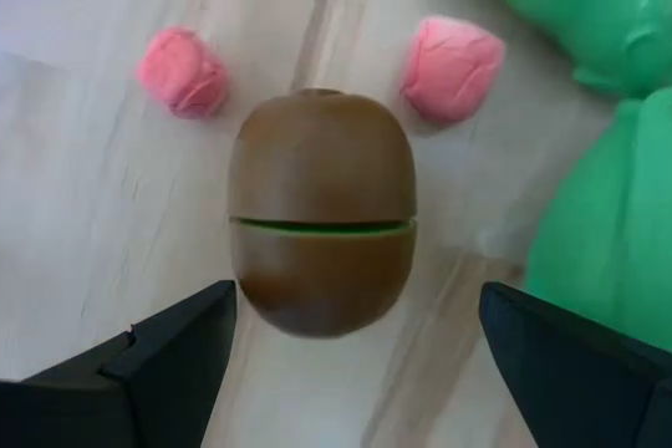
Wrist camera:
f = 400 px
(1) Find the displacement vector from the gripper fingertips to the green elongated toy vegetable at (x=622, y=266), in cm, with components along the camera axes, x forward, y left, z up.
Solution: (-0.3, -7.0, 0.9)
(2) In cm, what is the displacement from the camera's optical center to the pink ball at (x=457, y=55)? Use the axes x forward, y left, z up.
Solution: (11.8, -3.9, 5.1)
